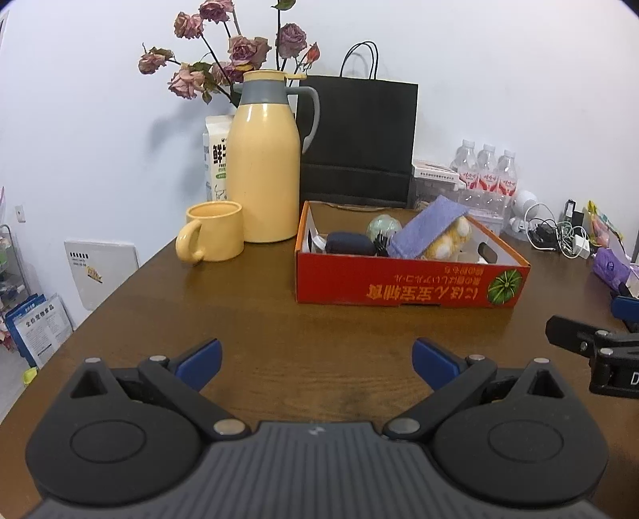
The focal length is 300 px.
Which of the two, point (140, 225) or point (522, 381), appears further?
point (140, 225)

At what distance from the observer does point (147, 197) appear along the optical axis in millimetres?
785

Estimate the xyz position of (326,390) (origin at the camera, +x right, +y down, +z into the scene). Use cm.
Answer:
(0.7, 11.0, 24.9)

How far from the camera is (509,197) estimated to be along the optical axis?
63.8 centimetres

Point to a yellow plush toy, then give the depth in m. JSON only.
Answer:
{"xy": [449, 240], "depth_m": 0.400}

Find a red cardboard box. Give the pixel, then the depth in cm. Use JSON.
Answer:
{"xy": [407, 286], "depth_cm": 35.0}

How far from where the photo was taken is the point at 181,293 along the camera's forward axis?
0.37m

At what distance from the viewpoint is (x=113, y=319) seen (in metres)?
0.31

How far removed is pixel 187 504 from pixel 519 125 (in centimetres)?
89.6

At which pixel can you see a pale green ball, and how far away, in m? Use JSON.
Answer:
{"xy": [382, 224], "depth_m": 0.495}

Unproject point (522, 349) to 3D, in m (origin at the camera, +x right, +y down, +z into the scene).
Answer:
(0.251, 0.101, 0.291)

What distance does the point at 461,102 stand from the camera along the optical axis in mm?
597

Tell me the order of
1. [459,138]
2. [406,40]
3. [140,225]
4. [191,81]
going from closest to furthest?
[191,81] → [406,40] → [459,138] → [140,225]

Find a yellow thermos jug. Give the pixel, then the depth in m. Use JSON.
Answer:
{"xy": [266, 168], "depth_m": 0.473}

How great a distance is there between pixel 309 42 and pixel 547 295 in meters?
0.74

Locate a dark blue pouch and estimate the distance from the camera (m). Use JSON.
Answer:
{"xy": [350, 244], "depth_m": 0.400}

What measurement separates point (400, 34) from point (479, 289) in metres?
0.62

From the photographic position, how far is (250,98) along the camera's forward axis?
43.8 cm

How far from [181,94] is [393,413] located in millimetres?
591

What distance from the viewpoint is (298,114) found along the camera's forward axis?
0.57 metres

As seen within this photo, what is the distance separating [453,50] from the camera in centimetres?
53.5

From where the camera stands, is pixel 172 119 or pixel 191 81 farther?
pixel 172 119

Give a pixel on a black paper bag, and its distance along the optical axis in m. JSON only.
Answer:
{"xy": [360, 140], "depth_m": 0.577}
